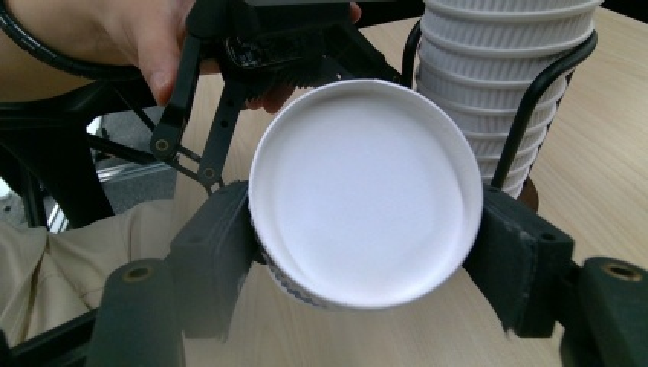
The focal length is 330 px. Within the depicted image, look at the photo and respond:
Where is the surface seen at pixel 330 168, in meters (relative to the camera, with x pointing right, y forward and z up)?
(0.002, 0.080, 0.003)

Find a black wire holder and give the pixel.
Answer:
(535, 98)

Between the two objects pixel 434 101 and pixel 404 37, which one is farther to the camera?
pixel 404 37

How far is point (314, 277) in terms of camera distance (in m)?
0.089

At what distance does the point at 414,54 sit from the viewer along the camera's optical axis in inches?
7.36

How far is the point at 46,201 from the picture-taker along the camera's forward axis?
1213 millimetres

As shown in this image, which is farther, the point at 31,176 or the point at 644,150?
the point at 31,176

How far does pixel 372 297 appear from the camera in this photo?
8.7cm

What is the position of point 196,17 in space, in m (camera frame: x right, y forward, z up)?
(-0.055, 0.141, 0.071)

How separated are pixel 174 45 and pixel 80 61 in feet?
0.339

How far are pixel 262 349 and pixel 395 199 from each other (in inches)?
6.36

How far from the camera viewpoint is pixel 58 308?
27.6cm

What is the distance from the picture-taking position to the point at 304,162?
0.263 ft

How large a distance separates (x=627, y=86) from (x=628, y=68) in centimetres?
4.1

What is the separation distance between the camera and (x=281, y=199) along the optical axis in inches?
3.09

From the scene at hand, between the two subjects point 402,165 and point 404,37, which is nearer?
point 402,165

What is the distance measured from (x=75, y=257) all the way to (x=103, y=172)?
1.266m

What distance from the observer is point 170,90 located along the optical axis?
0.151 metres
